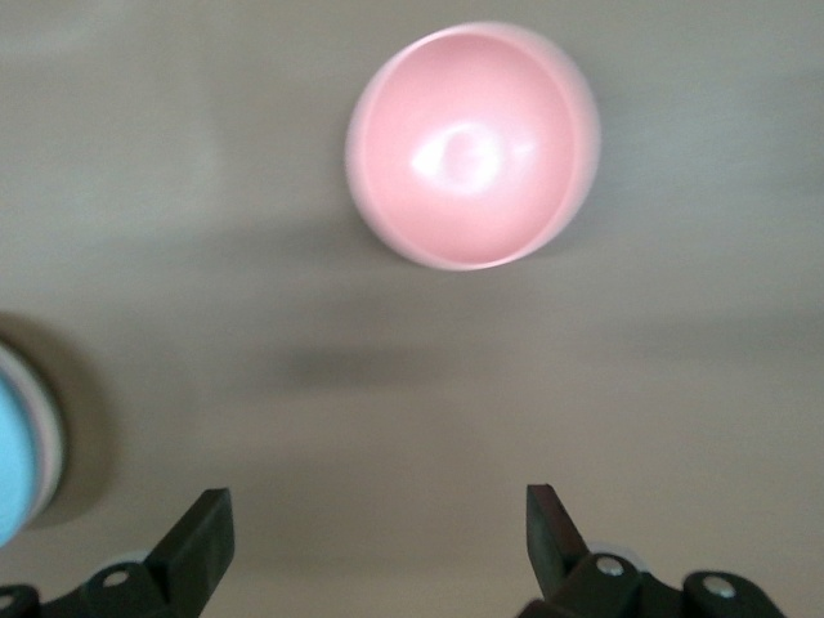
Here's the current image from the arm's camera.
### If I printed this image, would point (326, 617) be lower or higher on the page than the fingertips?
lower

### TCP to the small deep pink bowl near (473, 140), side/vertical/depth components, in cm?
5.1 cm right, then 15.2 cm up, then 18.3 cm forward

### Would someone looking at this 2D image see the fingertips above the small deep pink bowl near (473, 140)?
no

